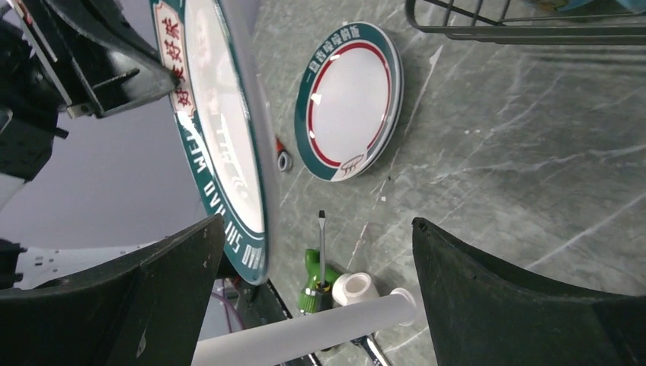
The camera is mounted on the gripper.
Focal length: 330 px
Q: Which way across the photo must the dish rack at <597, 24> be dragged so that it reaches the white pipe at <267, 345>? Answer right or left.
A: Left.
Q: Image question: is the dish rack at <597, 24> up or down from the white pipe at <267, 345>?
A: Up.
